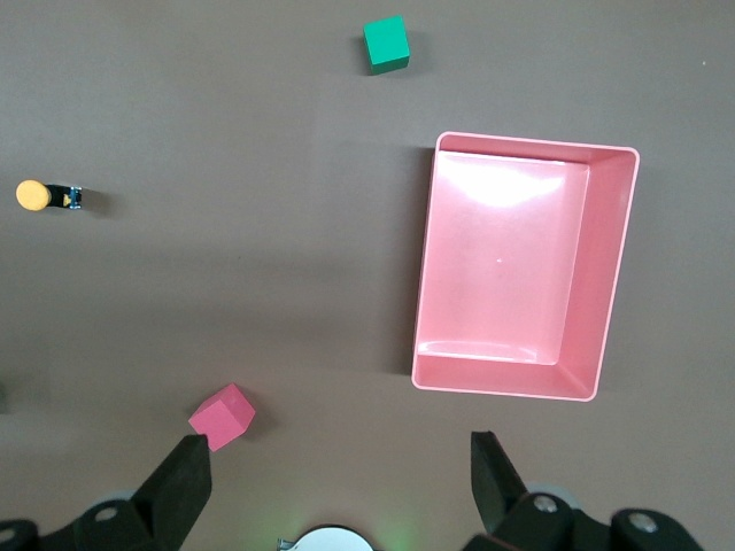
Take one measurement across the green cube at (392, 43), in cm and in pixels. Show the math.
Real size ≈ 5.0 cm
Opposite edges: (367, 49), (407, 40)
Size in pixels = √((407 − 367)² + (49 − 40)²) = 41 px
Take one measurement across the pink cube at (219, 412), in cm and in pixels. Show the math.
Real size ≈ 6.8 cm
Opposite edges: (208, 398), (237, 435)
Size in pixels = √((237 − 208)² + (435 − 398)²) = 47 px
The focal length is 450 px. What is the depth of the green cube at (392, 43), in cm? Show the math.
Depth = focal length × real size ÷ size in pixels = 450 × 5.0 ÷ 41 = 54.9 cm
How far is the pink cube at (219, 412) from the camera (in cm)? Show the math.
Depth = focal length × real size ÷ size in pixels = 450 × 6.8 ÷ 47 = 65.1 cm
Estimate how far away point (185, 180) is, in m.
0.63
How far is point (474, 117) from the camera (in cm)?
60.8
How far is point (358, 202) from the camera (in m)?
0.63
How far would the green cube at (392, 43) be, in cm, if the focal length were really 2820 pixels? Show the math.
Depth = focal length × real size ÷ size in pixels = 2820 × 5.0 ÷ 41 = 343.9 cm
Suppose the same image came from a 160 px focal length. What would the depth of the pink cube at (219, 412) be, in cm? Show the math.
Depth = focal length × real size ÷ size in pixels = 160 × 6.8 ÷ 47 = 23.1 cm
